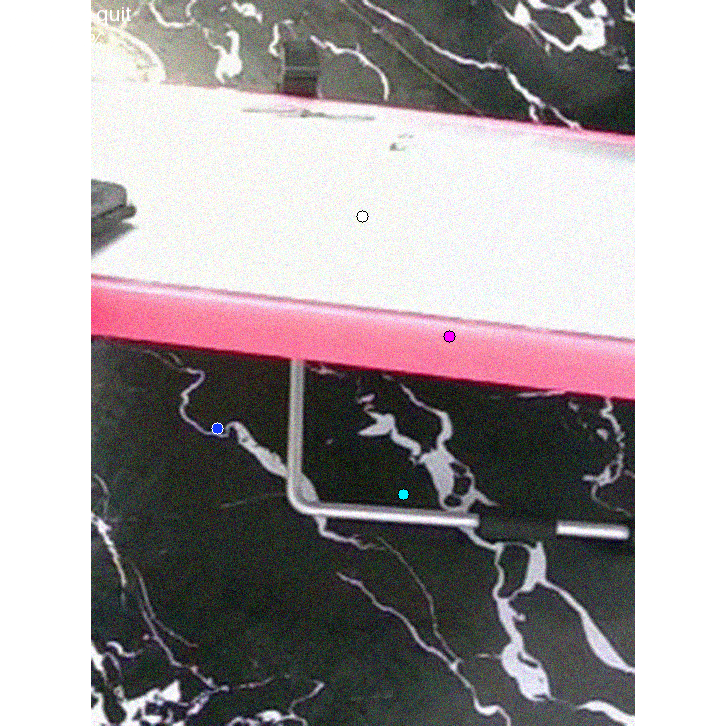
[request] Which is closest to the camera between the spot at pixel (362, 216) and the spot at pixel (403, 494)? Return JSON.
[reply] {"value": "spot at pixel (362, 216)"}
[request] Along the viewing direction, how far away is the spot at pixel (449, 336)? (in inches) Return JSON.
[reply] {"value_in": 4.5}
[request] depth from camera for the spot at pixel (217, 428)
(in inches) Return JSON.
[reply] {"value_in": 13.9}
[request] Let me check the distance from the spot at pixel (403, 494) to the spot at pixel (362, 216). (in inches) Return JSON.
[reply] {"value_in": 8.2}
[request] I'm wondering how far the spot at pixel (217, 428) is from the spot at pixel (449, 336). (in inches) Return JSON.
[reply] {"value_in": 9.8}
